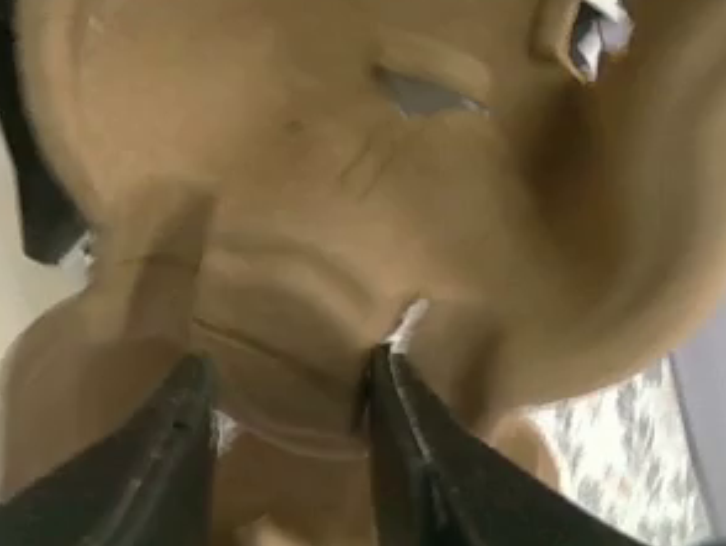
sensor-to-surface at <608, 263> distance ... 13.9 centimeters
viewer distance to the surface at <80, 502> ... 8.7 centimeters
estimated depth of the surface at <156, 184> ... 14.7 centimeters
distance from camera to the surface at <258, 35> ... 15.9 centimeters
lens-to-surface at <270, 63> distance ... 16.0 centimeters
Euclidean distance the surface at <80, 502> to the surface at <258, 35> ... 9.4 centimeters
